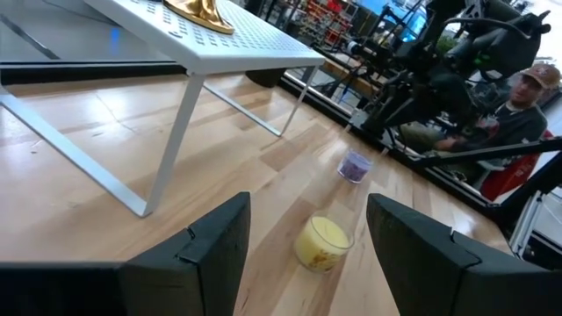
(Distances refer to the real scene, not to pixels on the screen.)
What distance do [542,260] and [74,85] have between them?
1.10 metres

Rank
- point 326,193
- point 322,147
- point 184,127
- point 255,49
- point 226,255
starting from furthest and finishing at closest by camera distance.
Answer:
point 322,147, point 326,193, point 255,49, point 184,127, point 226,255

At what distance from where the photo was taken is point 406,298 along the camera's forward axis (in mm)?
78

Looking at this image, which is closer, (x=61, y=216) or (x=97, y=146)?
(x=61, y=216)

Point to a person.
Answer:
(519, 104)

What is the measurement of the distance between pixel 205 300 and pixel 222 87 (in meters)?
0.58

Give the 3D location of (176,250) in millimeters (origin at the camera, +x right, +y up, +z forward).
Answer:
(-24, -21, 65)

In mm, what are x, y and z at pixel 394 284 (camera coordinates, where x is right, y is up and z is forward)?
(33, -37, 84)

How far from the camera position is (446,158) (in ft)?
2.56

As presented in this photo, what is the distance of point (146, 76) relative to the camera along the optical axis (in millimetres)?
496

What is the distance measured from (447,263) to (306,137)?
0.53 meters

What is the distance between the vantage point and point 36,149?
269 mm

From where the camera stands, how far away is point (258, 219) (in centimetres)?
32.6

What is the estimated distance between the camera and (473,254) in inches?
2.39

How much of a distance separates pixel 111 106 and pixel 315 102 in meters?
0.56

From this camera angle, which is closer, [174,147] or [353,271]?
[174,147]

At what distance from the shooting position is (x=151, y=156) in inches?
13.08

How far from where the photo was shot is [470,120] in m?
0.43
